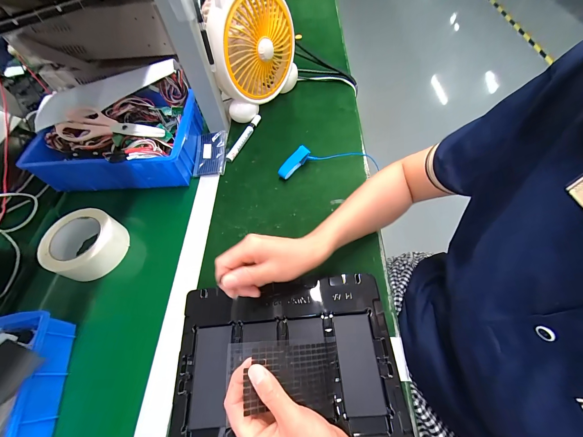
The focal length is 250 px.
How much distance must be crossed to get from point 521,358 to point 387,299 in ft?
0.547

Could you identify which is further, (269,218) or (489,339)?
(269,218)

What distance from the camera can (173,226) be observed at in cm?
53.1

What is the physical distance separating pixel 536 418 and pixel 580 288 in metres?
0.118

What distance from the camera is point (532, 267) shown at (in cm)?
21.2

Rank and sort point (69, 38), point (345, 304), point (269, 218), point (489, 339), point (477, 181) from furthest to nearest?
point (69, 38) > point (269, 218) > point (345, 304) > point (477, 181) > point (489, 339)

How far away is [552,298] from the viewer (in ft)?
0.629

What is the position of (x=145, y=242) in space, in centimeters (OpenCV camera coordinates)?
(-29.4, 4.8, 50.9)

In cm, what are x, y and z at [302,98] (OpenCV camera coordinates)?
(2.9, -30.8, 64.8)

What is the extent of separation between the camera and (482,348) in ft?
0.849

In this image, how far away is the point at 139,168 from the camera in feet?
1.495

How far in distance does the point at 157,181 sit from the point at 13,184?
0.267 m

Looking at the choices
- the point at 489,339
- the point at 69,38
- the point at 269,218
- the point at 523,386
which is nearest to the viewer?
the point at 523,386

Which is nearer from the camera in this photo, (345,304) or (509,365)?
(509,365)

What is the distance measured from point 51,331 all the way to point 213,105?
1.505 ft

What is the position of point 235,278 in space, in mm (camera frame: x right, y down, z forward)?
(-64, 69, 288)

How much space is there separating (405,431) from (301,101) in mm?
652

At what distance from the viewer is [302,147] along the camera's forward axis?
0.486 meters

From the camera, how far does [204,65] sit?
45.1 cm

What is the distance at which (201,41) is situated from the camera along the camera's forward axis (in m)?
0.417

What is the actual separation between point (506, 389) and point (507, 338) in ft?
0.160

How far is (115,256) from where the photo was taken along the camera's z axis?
16.76 inches

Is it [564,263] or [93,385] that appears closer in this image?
[564,263]
